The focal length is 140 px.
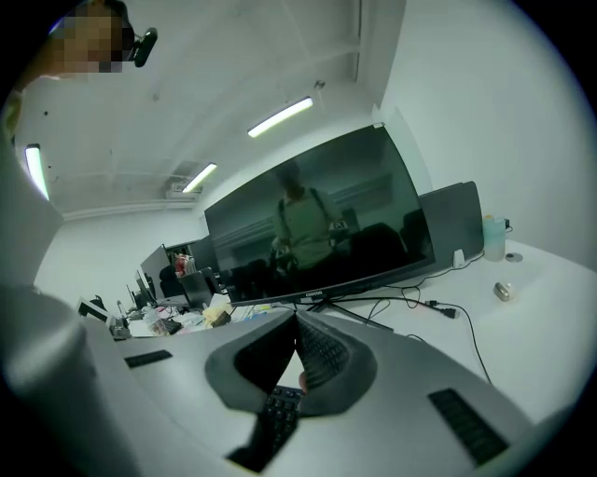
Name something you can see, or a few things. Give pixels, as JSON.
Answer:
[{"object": "keyboard", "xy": [275, 415]}]

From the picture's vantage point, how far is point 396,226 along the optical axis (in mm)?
272

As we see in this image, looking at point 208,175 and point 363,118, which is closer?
point 363,118

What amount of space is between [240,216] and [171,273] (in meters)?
0.59

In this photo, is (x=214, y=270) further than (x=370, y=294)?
Yes

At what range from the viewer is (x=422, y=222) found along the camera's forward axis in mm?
252

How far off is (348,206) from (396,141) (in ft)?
7.51

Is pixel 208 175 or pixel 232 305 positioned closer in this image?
pixel 232 305

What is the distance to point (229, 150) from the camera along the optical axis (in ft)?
9.57

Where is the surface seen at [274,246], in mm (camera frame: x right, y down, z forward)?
(-61, 12, 364)

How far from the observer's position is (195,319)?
61.5 cm

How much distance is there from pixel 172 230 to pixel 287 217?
4.34 meters

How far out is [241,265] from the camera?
0.41 meters

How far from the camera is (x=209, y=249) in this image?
920 millimetres

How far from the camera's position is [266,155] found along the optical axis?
274.6 cm

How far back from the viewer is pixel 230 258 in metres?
0.42

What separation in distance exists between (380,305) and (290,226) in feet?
1.08

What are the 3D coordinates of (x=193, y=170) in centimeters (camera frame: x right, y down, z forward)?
(-287.7, -198.5, 311.8)
